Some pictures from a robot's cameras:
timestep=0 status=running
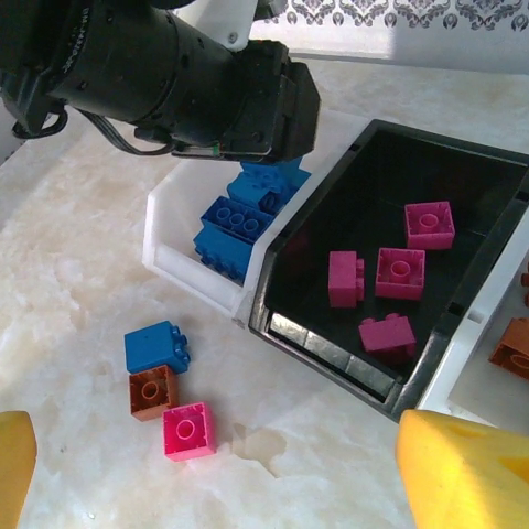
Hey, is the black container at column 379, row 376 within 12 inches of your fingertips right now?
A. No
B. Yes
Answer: B. Yes
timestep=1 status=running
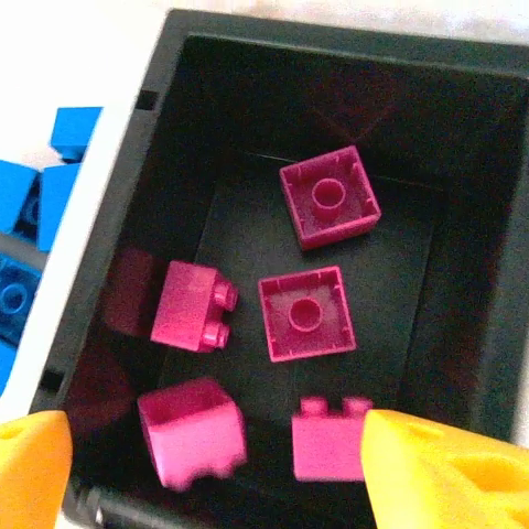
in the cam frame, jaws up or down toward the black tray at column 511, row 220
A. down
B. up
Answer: B. up
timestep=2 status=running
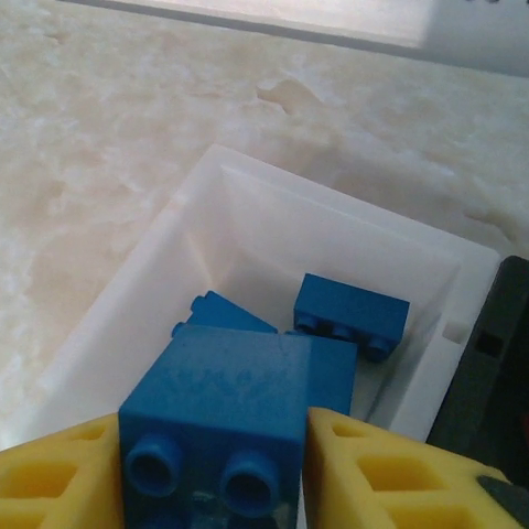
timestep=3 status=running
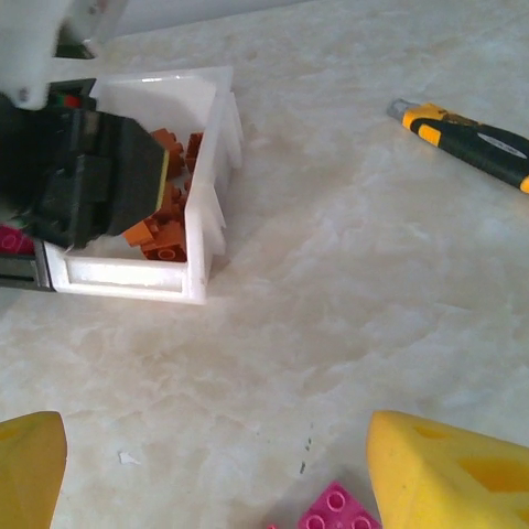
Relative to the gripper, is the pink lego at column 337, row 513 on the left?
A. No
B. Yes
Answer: A. No
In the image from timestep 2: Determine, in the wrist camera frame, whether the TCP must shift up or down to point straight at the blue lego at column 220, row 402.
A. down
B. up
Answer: B. up
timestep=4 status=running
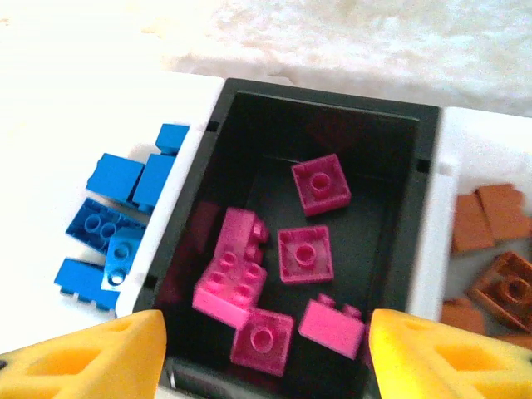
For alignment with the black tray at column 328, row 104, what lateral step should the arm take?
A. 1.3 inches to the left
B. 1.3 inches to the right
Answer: B. 1.3 inches to the right
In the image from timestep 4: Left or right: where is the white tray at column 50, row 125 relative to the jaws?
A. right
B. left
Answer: B. left
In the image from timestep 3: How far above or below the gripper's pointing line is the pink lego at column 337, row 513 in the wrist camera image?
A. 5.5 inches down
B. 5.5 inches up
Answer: A. 5.5 inches down
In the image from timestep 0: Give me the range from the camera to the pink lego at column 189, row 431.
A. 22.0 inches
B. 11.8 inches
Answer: B. 11.8 inches
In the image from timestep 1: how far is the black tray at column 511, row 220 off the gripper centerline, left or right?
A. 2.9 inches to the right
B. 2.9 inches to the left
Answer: A. 2.9 inches to the right
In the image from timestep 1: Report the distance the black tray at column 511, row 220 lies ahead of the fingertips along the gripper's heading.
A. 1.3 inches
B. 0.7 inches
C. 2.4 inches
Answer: A. 1.3 inches
